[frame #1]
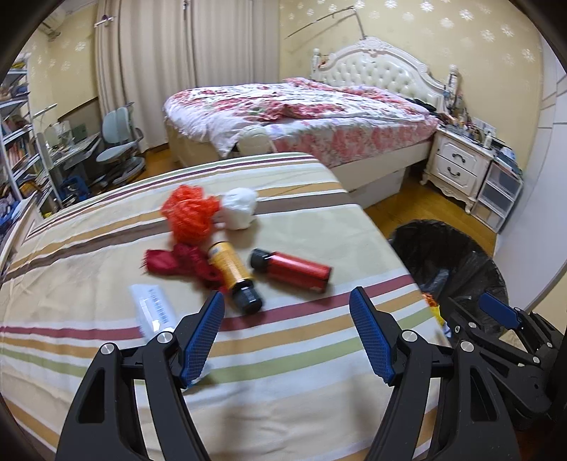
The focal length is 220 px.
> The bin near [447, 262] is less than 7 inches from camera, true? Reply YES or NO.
NO
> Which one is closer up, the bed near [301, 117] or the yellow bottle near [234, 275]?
The yellow bottle
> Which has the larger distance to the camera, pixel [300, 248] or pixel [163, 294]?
Pixel [300, 248]
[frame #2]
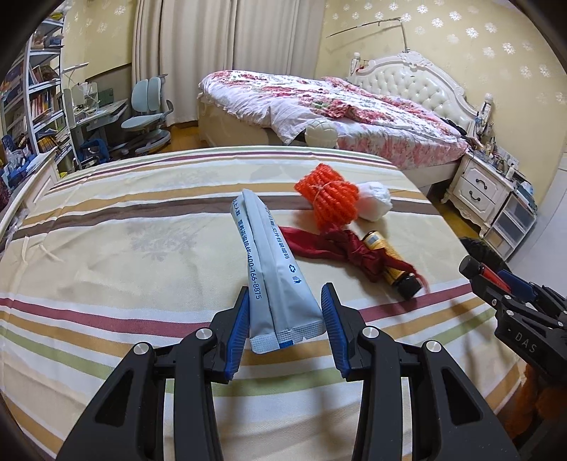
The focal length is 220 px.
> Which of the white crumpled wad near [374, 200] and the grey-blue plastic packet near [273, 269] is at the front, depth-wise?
The grey-blue plastic packet
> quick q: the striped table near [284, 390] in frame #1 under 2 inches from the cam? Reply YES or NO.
NO
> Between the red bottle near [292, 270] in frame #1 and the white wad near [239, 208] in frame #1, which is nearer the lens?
The red bottle
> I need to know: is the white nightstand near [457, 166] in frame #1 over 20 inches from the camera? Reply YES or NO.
YES
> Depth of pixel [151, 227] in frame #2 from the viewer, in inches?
7.7 inches
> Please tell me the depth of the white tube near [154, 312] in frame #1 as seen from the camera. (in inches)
5.2 inches
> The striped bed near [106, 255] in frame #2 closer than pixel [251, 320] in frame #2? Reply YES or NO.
NO
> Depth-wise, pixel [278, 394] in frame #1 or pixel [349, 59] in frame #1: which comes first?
Pixel [278, 394] in frame #1
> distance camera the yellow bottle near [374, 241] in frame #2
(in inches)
7.2 inches
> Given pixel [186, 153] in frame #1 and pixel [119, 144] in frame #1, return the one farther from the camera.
Pixel [119, 144] in frame #1
